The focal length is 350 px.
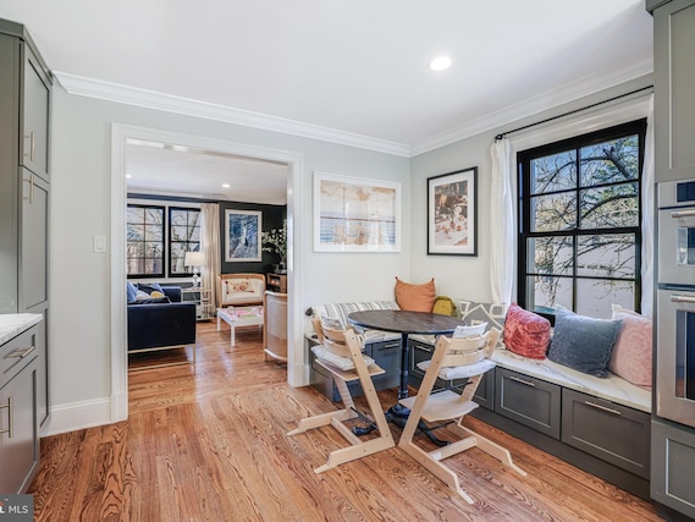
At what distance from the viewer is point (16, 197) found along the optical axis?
192 cm

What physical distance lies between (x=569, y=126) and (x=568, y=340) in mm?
1578

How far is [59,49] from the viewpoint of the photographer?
7.04ft

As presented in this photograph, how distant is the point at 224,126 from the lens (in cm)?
307

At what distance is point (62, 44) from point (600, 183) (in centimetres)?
370

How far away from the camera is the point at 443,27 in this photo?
198 cm

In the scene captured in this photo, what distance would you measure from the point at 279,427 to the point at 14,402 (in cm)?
160

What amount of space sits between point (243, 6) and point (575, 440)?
10.1ft

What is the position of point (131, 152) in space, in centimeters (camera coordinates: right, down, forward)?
(-265, -133, 428)

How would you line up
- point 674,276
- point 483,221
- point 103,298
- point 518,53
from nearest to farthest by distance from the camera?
point 674,276 < point 518,53 < point 103,298 < point 483,221

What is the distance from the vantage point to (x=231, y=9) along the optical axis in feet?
5.93

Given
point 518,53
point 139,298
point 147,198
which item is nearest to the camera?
point 518,53

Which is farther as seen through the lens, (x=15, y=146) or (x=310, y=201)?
(x=310, y=201)

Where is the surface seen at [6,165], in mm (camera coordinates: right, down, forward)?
(-1873, -523, 1901)

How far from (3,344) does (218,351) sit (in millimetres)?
3368

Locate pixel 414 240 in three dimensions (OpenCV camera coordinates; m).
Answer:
(0.78, -0.24, 4.14)

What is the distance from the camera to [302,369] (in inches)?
137

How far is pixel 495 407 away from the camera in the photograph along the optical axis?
8.75 ft

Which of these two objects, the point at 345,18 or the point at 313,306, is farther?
the point at 313,306

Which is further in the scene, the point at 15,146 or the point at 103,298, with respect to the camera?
the point at 103,298

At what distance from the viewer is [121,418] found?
2702 mm

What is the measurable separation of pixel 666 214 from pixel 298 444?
8.07 ft

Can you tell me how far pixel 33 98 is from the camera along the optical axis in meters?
2.12
